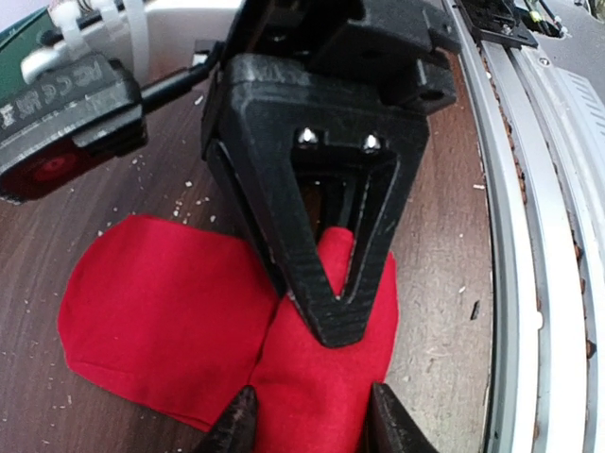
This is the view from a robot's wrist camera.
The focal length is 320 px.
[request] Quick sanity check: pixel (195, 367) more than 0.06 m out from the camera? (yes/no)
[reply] Yes
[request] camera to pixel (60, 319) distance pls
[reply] 0.12 m
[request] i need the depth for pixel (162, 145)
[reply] 0.18 m
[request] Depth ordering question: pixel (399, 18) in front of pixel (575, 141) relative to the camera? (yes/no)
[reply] Yes
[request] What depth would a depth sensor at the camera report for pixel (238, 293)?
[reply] 0.12 m
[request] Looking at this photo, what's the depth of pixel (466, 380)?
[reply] 0.11 m
